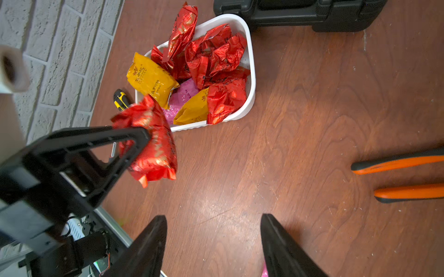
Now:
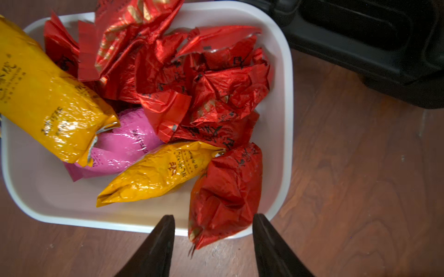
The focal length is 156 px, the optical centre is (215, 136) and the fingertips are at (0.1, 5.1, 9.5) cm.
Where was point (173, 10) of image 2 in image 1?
[194, 24]
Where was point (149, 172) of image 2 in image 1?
[191, 104]
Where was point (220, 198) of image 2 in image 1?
[218, 100]
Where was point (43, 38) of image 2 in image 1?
[150, 56]
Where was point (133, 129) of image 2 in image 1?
[185, 89]
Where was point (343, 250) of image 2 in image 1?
[321, 140]
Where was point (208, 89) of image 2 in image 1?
[215, 57]
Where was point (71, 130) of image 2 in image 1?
[162, 89]
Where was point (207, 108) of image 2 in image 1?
[215, 65]
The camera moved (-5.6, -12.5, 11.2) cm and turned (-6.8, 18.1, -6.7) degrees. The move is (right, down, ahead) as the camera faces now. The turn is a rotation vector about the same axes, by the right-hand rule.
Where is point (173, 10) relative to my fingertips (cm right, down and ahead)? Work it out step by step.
In image 1: (194, 24)
Lens distortion: small, but non-square pixels can throw off triangulation
Estimated depth ~ 12.2 cm
Right of the camera ~ -3.2 cm
Down from the camera ~ -9.2 cm
From the fingertips = (right, down, depth) - fingertips = (-3.2, -9.2, 12.2) - (0.1, 5.1, 9.5) = (-3.3, -14.3, 2.7) cm
Between the fingers? no
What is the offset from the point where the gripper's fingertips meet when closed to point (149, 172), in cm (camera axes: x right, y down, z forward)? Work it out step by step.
In image 1: (191, 104)
Lens distortion: small
Without the rotation = (191, 104) rotated by (6.8, -18.1, 6.7) degrees = (140, 73)
Shift in y = 73 - 172 = -99 px
Pixels from centre = 73 - 136 = -63 px
Depth = (focal length * move down - pixels from centre * move ahead) / shift = (156 * (-12.5) - (-63) * 11.2) / (-99) = (-1950 - (-705.6)) / (-99) = -1244.4 / (-99) = 12.6 cm
Right of the camera ~ -5.3 cm
Down from the camera ~ 2.7 cm
From the fingertips = (right, down, depth) - fingertips = (-5.3, 2.7, 12.6) - (0.1, 5.1, 9.5) = (-5.4, -2.4, 3.1) cm
Between the fingers? no
